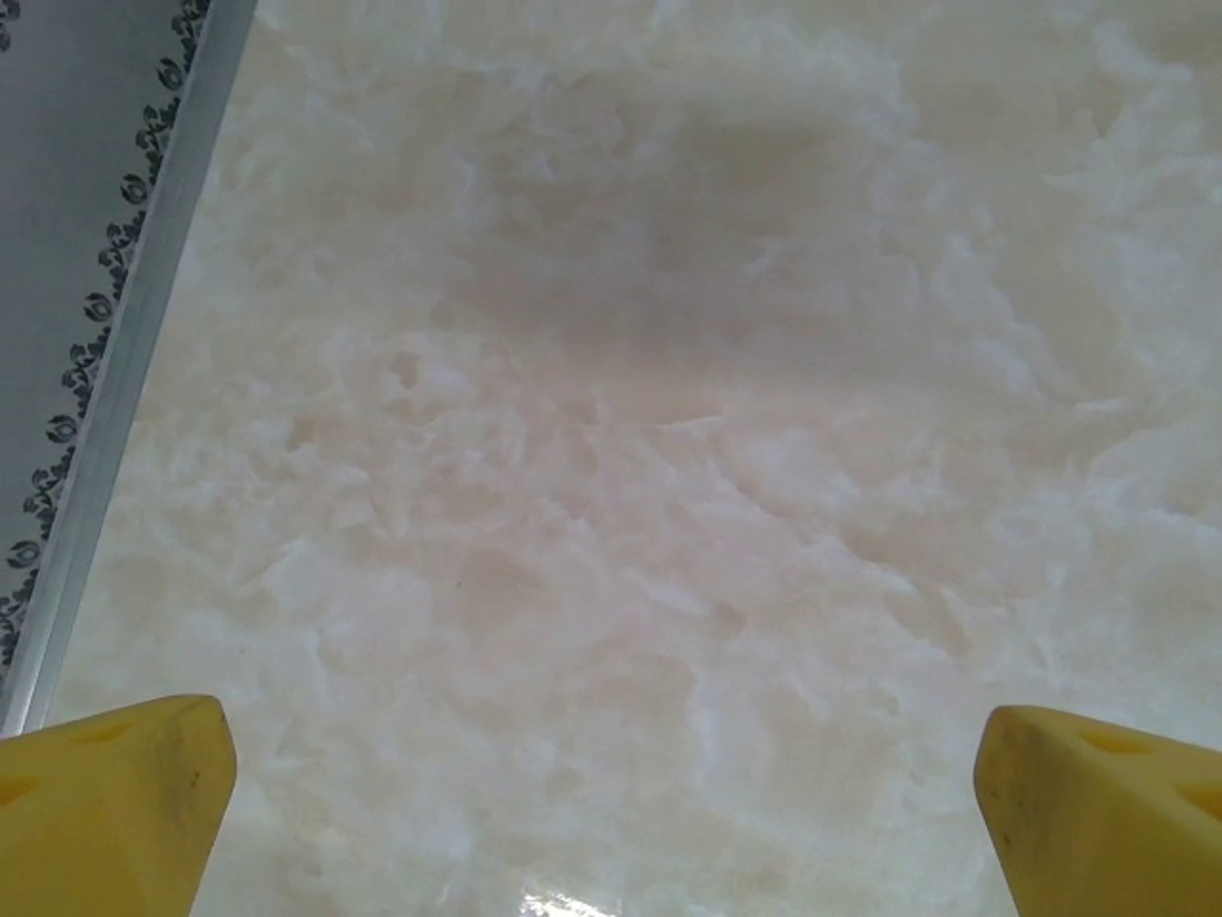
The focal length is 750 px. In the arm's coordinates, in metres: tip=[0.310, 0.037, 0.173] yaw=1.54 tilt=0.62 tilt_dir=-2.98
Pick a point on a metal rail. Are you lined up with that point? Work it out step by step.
Metal rail: pixel (104, 442)
Where the gripper would land if it went straight down: (668, 639)
Gap right in the picture: about -0.244 m
Gap up in the picture: about 0.076 m
Picture right, in the arm's axes = (cos(yaw), sin(yaw)) = (cos(1.54), sin(1.54)) = (0.031, 1.000)
Picture up, in the arm's axes = (-sin(yaw), cos(yaw)) = (-1.000, 0.031)
Move = gap right * picture right + gap up * picture up = -0.244 * (0.031, 1.000) + 0.076 * (-1.000, 0.031) = (-0.084, -0.242) m
Goal = tip + move = (0.310, 0.037) + (-0.084, -0.242) = (0.226, -0.205) m
Length of the move = sqrt((-0.084)^2 + (-0.242)^2) = 0.256 m
Lined up (within 0.02 m)? 0.256 >= 0.02, so no
